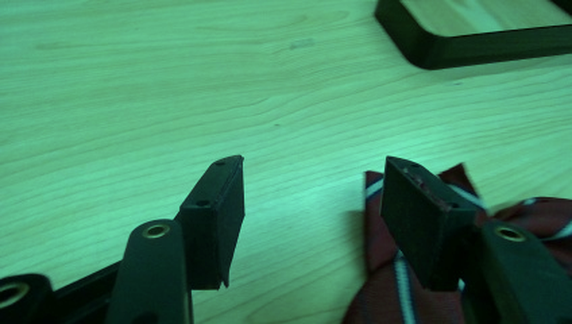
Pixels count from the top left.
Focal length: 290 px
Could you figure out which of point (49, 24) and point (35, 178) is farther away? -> Point (49, 24) is further.
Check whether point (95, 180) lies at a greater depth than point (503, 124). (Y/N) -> N
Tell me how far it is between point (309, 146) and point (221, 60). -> Around 10.1 cm, point to point.
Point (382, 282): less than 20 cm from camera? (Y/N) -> Y
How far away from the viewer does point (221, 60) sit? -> 22.4 cm, roughly.
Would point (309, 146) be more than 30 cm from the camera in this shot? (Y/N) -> N
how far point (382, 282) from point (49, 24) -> About 29.9 cm apart.
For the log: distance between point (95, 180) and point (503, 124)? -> About 27.2 cm.
